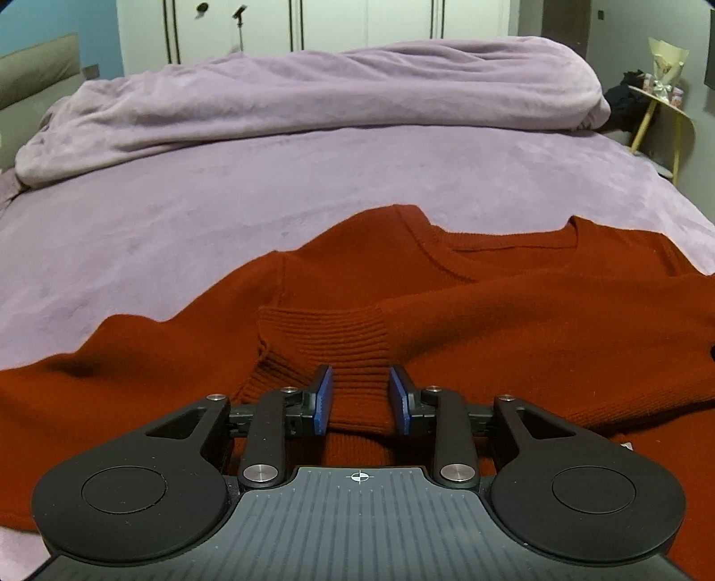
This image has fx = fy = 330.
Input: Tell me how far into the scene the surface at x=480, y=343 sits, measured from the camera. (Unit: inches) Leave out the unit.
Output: 6.4
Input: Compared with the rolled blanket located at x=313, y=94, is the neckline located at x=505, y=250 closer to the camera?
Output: Yes
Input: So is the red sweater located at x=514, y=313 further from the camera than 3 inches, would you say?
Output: Yes
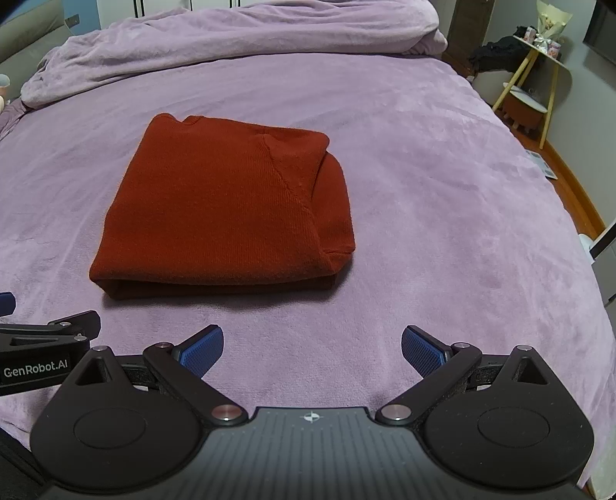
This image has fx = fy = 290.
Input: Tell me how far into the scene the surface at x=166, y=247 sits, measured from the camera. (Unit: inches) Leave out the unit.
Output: 8.4
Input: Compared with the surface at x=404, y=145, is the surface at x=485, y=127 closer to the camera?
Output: No
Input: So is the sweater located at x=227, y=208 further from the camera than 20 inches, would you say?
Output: No
